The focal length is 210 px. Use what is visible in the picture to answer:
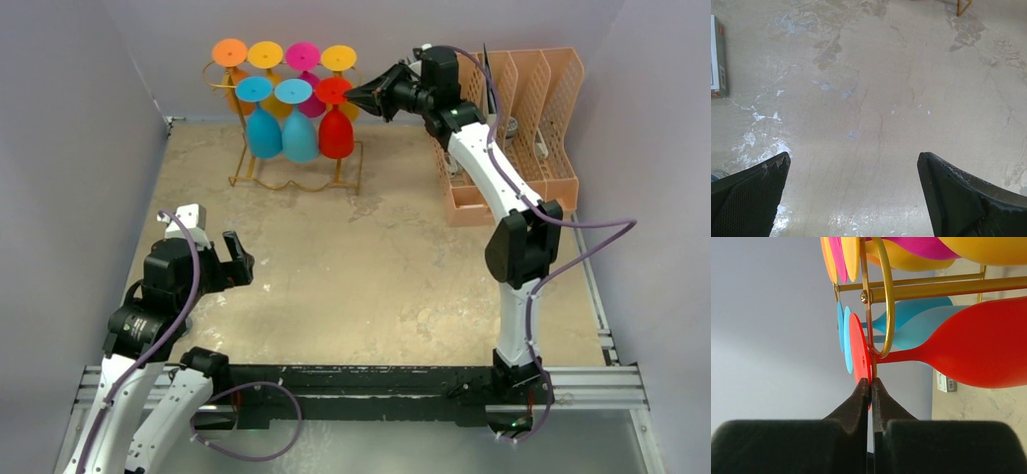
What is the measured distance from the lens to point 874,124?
367mm

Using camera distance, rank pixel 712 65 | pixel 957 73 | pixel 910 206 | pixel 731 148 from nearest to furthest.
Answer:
pixel 712 65
pixel 731 148
pixel 910 206
pixel 957 73

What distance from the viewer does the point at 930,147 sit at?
1.271 ft

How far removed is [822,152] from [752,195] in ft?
0.787

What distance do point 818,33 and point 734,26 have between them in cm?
13.0

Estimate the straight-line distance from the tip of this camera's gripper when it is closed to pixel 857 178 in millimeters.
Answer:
211

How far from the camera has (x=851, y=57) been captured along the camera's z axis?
37.4cm

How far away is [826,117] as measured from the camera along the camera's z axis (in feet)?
1.142

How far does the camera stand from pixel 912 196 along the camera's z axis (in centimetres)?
36.5

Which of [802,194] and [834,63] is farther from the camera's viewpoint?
[834,63]

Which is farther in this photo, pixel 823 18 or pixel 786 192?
pixel 823 18

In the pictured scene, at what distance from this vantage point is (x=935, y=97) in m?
0.406

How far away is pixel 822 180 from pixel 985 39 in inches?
17.36

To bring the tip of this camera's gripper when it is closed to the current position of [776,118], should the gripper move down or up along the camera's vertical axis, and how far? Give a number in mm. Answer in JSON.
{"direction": "up", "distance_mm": 26}

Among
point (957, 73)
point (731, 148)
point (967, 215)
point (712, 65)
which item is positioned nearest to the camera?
point (967, 215)

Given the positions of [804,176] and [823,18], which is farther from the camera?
[823,18]

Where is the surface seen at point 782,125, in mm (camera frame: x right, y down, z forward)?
(-135, 10, 329)

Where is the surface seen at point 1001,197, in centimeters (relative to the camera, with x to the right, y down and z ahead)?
(4.6, 2.8, 7.3)

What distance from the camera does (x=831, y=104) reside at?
35.3cm

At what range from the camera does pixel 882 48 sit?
1.286 feet

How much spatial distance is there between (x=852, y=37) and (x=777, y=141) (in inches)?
8.56

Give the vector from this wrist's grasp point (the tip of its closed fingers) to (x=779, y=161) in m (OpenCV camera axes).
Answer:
(-0.047, 0.000, -0.018)

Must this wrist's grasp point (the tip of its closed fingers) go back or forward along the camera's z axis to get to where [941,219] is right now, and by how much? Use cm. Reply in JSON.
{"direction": "back", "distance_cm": 3.3}

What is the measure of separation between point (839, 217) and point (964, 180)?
11.11 inches

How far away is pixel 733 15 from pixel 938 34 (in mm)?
369

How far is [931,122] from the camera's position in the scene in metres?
0.395

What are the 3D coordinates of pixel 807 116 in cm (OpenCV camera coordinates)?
(-9.8, -0.3, 34.1)
